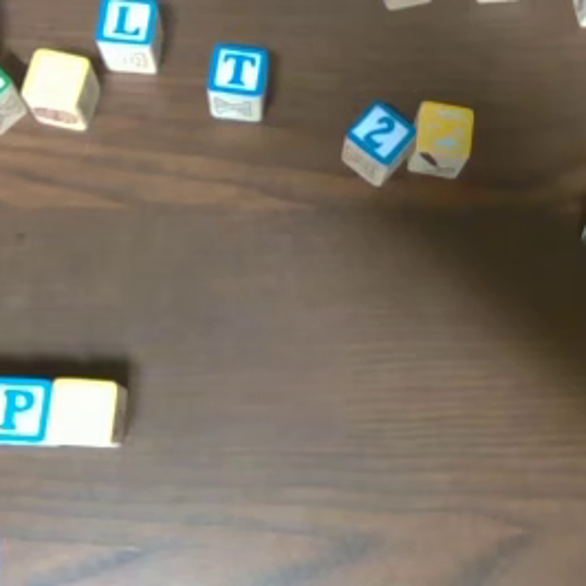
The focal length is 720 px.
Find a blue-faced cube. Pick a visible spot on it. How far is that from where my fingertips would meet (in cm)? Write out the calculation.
Where the fingertips would meet: pixel (337, 537), depth ≈ 9.5 cm
Blue-faced cube: pixel (241, 60), depth ≈ 39.8 cm
Forward = object depth − fingertip depth = 39.8 − 9.5 = 30.3 cm
Right of the fingertips ≈ -5.4 cm
Down from the fingertips ≈ -15.4 cm
Total distance = √(forward² + right² + down²) = √(30.3² + (-5.4)² + (-15.4)²) = 34.4 cm
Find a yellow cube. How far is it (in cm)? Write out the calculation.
Location: (441, 122)
Edge pixels: (436, 174), (449, 104)
Span in the image = √((449 − 436)² + (174 − 104)²) = 71 px
Physical span ≈ 3.9 cm
Depth = focal length × physical span ÷ span in the image = 720 × 3.9 ÷ 71 = 39.5 cm
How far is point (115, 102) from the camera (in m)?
0.417
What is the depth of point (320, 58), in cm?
43.8
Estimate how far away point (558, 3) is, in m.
0.467
